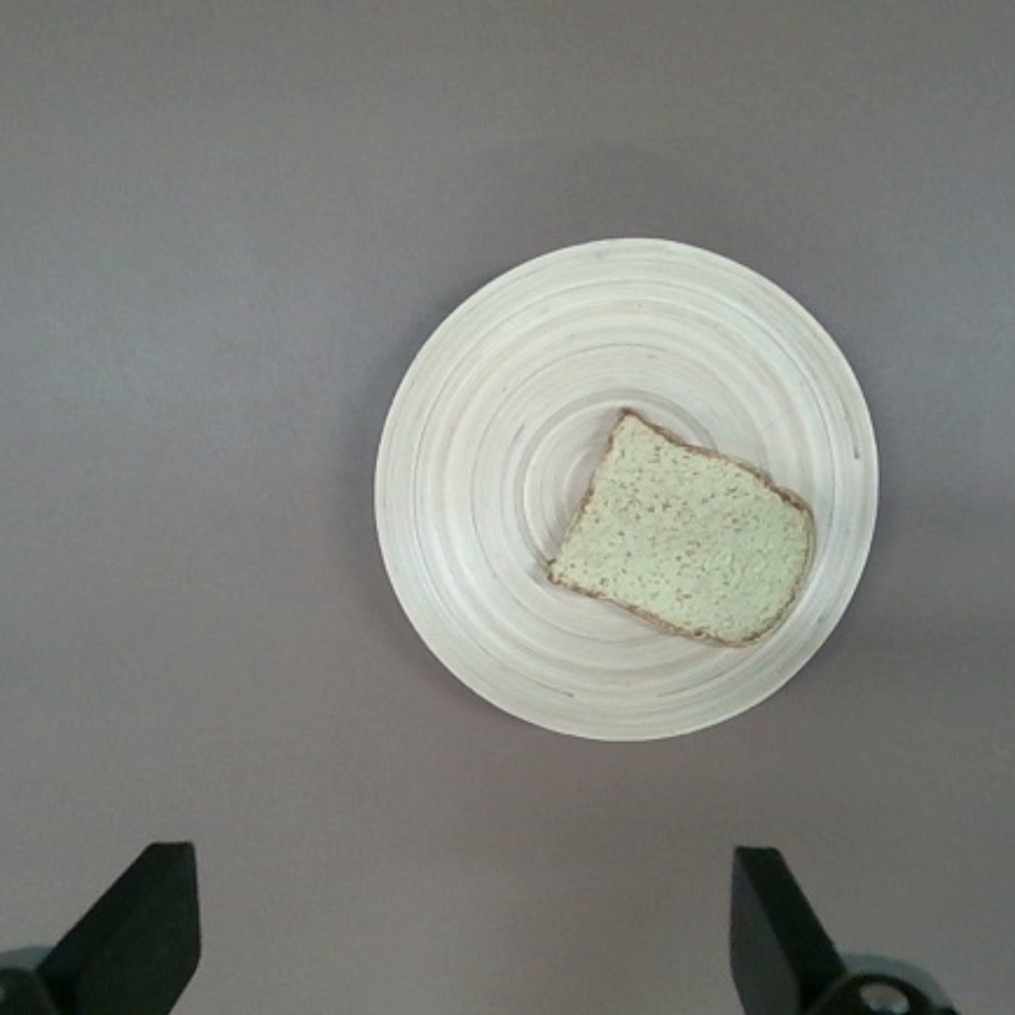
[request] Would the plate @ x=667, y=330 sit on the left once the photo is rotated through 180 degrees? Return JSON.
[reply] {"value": "yes"}
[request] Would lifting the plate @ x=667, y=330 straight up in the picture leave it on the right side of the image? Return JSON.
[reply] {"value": "yes"}
